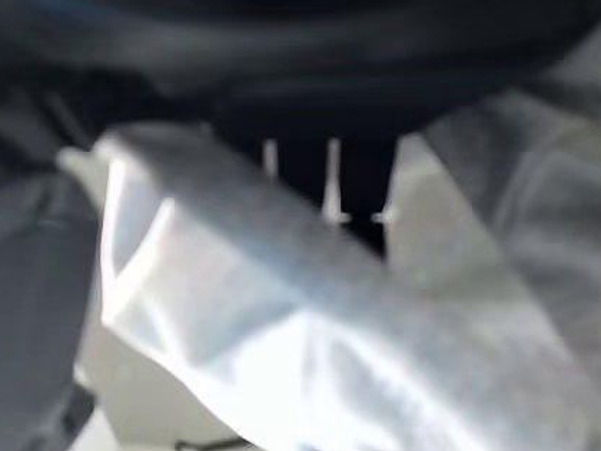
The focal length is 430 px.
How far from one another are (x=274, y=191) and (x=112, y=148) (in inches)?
1.32

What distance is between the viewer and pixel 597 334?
92 mm

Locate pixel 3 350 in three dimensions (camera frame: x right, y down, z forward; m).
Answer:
(-0.044, 0.019, 0.063)

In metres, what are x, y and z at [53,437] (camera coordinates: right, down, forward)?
(-0.046, 0.039, 0.078)

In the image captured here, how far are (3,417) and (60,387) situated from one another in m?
0.011

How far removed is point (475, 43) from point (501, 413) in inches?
2.55

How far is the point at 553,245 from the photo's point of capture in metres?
0.100

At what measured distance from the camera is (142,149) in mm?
86

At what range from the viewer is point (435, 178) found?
0.134 m

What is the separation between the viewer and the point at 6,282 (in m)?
0.061

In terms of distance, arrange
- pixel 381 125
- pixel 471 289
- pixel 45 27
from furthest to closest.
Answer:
pixel 471 289, pixel 381 125, pixel 45 27

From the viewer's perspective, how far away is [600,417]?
82 mm

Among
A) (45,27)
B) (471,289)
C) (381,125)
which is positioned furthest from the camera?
(471,289)

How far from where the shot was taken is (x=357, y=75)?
61 millimetres

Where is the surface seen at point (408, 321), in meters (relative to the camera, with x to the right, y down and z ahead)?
(0.021, 0.019, 0.084)

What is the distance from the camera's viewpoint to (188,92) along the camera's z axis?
0.198ft

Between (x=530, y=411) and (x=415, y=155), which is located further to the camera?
(x=415, y=155)

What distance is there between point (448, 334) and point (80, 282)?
0.069 meters

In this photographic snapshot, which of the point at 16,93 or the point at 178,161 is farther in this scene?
the point at 178,161

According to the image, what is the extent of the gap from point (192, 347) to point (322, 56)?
0.068 metres

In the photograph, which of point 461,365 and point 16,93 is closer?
point 16,93

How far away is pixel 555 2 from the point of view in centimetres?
5.5

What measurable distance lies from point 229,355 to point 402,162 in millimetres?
79
